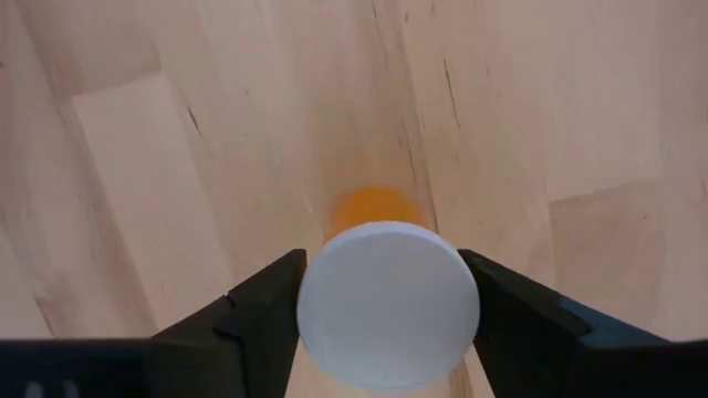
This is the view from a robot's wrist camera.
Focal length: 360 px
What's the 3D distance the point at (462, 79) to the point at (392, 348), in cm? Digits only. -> 10
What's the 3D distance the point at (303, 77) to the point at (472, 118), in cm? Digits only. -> 7
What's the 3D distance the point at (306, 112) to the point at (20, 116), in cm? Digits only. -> 12
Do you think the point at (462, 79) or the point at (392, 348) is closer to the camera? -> point at (392, 348)
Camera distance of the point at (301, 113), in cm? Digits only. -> 14
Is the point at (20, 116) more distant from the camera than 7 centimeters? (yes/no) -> yes
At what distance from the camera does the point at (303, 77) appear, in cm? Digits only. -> 14
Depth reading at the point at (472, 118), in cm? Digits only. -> 14
